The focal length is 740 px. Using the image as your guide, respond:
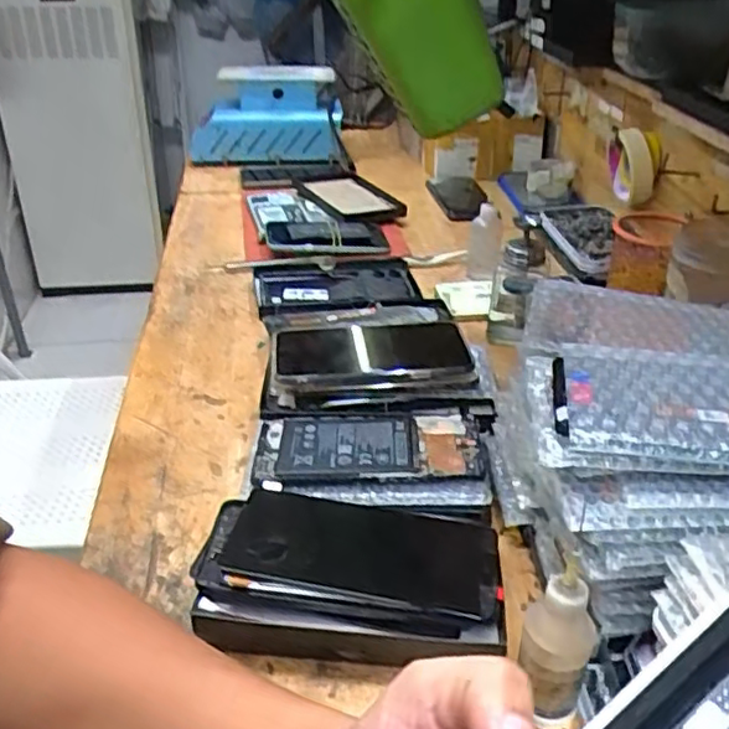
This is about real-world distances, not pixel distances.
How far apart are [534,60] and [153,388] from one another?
0.771 m

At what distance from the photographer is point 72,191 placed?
1.919 meters

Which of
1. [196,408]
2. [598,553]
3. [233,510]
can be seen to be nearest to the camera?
[598,553]

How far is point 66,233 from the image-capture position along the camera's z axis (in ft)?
6.432

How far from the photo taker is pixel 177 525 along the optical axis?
50.2cm

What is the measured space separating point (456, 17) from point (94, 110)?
1.633 meters

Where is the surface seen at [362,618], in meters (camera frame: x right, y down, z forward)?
(-0.001, 0.143, 0.414)

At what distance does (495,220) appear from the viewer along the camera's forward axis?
88.9cm

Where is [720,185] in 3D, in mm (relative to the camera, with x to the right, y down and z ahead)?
(349, -176, 721)

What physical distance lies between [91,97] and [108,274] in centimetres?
45.8

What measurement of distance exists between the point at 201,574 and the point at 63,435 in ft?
2.274

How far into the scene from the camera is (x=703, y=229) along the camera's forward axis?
27.60 inches

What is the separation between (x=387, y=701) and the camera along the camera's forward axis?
0.858ft

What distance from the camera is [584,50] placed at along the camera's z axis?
852mm

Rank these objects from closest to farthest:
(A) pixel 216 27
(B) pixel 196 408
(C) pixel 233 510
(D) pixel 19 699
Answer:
(D) pixel 19 699 → (C) pixel 233 510 → (B) pixel 196 408 → (A) pixel 216 27

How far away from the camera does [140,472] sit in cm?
54.3

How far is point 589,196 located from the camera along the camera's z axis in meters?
0.990

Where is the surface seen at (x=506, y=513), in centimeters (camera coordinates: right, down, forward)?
(9.7, 10.2, 50.3)

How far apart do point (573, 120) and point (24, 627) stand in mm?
924

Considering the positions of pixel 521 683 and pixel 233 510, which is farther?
pixel 233 510

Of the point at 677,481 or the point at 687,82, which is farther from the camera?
the point at 687,82

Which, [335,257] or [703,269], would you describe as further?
[335,257]

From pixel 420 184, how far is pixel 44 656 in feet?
2.888
